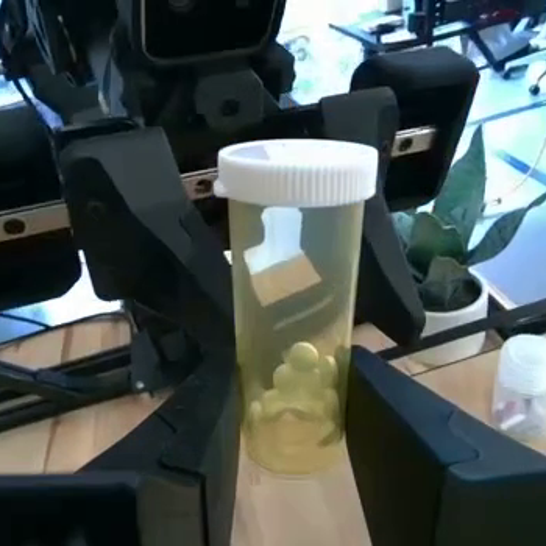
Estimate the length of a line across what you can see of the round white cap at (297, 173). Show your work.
Actual size ~ 2.6 cm
Opposite edges: (219, 173), (376, 173)
Apparent size = 376 - 219 = 157 px
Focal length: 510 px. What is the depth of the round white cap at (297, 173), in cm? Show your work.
Distance = focal length * actual size / apparent size = 510 * 2.6 / 157 = 8.4 cm
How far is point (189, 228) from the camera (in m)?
0.133
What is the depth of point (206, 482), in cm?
6.3
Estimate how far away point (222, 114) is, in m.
0.155
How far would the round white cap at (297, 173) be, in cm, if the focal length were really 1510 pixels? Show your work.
Distance = focal length * actual size / apparent size = 1510 * 2.6 / 157 = 25.0 cm
